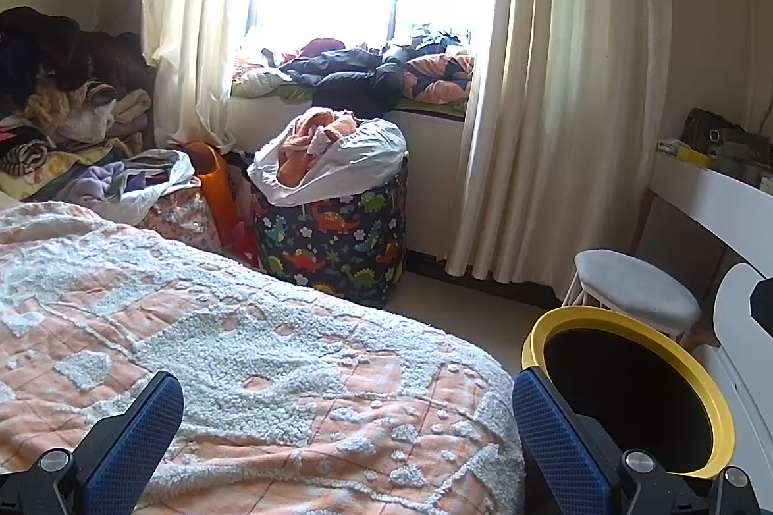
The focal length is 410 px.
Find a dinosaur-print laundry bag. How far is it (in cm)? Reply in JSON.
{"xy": [344, 247], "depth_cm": 122.9}
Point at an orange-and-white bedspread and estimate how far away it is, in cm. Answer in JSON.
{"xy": [341, 470], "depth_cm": 24.7}
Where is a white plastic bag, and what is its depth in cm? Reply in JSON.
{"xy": [367, 158], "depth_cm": 113.1}
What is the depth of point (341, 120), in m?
1.205
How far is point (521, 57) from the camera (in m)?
1.068
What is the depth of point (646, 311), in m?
0.644
